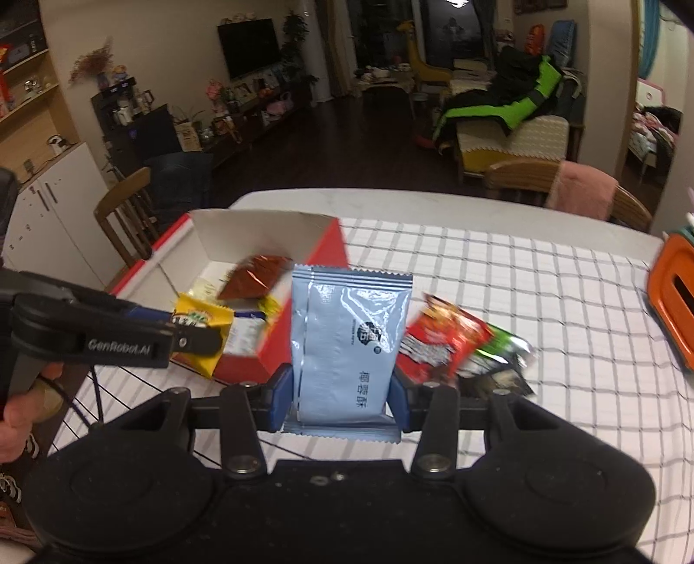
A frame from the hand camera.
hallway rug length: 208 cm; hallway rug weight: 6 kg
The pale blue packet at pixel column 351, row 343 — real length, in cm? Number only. 7.5
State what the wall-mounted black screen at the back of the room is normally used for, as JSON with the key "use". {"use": "watching programmes and videos"}
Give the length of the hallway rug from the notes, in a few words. 208 cm
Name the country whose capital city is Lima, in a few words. Peru
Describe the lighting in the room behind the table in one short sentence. The room behind the table is rather dim.
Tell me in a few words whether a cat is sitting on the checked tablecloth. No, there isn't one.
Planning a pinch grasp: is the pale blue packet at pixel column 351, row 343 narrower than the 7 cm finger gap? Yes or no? Yes
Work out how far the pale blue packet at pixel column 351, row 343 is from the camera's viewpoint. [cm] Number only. 13.4
